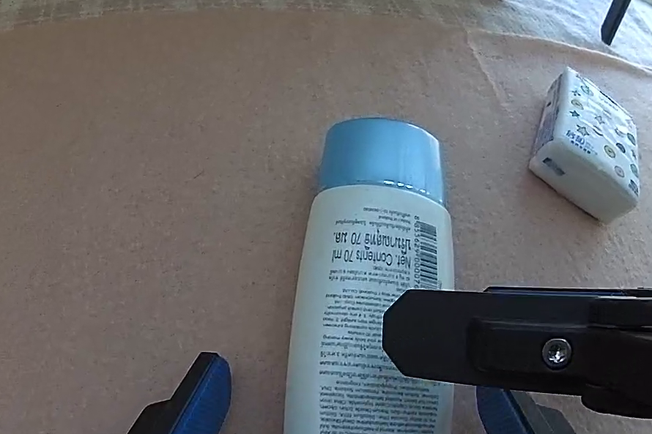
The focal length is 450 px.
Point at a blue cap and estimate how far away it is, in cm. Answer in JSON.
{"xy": [390, 152], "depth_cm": 14.0}
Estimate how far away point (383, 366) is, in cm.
11.0
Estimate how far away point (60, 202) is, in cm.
12.9
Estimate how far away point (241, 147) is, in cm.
16.0
